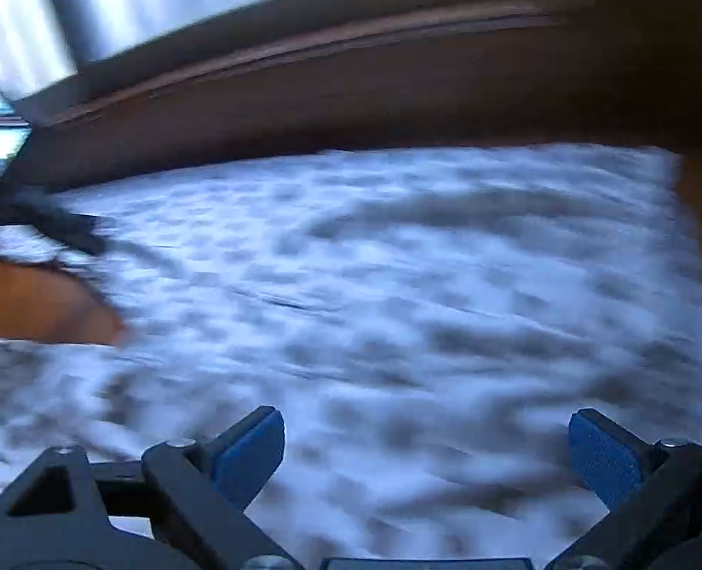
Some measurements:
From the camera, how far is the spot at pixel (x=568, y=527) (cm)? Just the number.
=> 13.6
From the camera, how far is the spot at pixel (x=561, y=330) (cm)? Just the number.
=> 19.8
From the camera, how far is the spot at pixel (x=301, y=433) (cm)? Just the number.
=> 19.8
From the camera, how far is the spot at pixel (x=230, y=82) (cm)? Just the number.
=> 49.2
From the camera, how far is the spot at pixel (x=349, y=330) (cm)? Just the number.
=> 23.8
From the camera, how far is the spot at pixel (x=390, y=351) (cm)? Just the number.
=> 22.0
